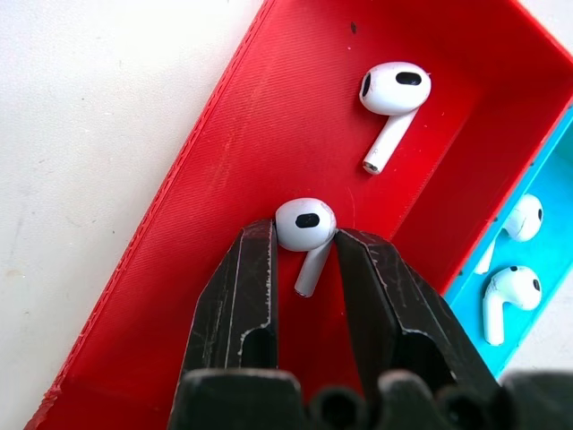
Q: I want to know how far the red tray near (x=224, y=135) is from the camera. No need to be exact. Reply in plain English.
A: About 97 mm.
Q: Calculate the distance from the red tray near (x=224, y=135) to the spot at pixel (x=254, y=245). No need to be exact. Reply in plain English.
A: It's about 35 mm.
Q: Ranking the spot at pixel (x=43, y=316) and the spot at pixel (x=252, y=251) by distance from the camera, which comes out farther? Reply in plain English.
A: The spot at pixel (x=43, y=316) is more distant.
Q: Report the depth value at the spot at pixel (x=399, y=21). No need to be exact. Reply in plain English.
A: Approximately 99 mm.
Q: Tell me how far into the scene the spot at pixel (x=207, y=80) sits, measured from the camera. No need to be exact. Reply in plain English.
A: It's 96 mm away.
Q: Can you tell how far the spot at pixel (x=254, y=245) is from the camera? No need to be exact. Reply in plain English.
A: 79 mm or so.
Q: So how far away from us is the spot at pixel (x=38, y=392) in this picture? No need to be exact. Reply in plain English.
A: That's 101 mm.
